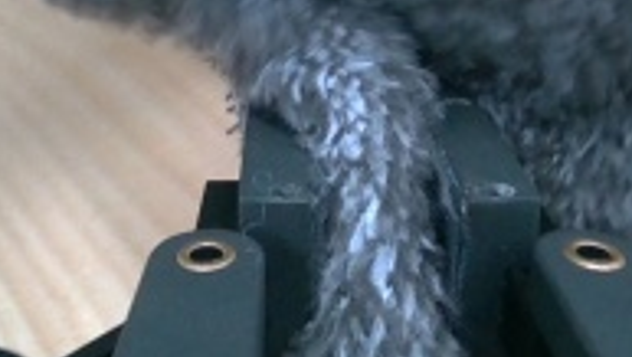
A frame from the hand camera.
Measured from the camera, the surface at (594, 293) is 6.7 cm away.
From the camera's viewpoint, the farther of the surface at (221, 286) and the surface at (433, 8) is the surface at (433, 8).
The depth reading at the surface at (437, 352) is 7.6 cm.
